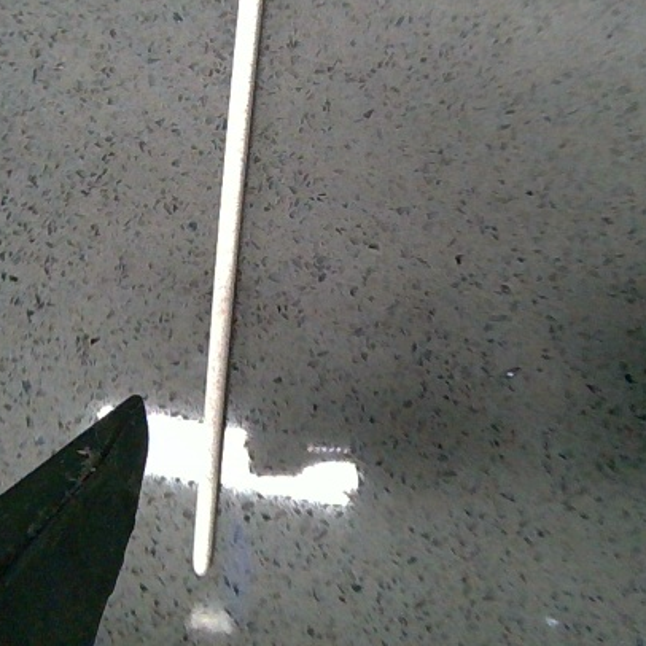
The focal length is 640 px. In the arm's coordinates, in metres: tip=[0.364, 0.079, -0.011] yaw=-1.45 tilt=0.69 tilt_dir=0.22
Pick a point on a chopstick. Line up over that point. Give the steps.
Chopstick: pixel (234, 226)
Going straight down, the gripper lands at: (394, 395)
Offset right in the picture ≈ -0.049 m
Offset up in the picture ≈ 0.050 m
Picture right, in the arm's axes = (cos(yaw), sin(yaw)) = (cos(-1.45), sin(-1.45)) = (0.121, -0.993)
Picture up, in the arm's axes = (-sin(yaw), cos(yaw)) = (0.993, 0.121)
Move = offset right · picture right + offset up · picture up = -0.049 · (0.121, -0.993) + 0.050 · (0.993, 0.121) = (0.044, 0.055) m
Goal = tip + move = (0.364, 0.079) + (0.044, 0.055) = (0.408, 0.134) m
Distance to move = √(0.044² + 0.055²) = 0.070 m
Lined up already (within 0.02 m)? 0.070 ≥ 0.02, so no
